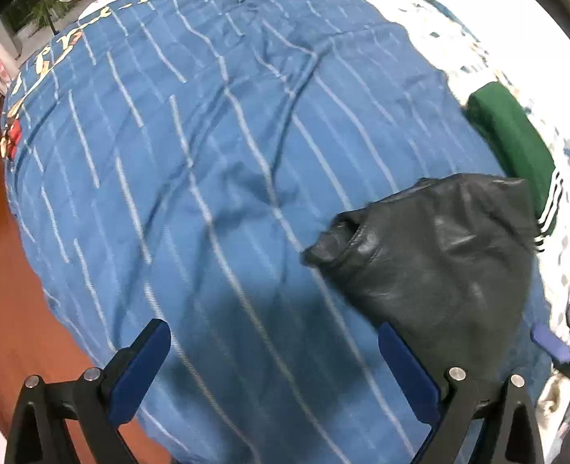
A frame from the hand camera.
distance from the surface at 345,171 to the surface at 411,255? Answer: 0.098 metres
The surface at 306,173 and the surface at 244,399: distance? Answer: 0.187 metres
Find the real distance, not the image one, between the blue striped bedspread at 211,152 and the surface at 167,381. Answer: 0.184 metres
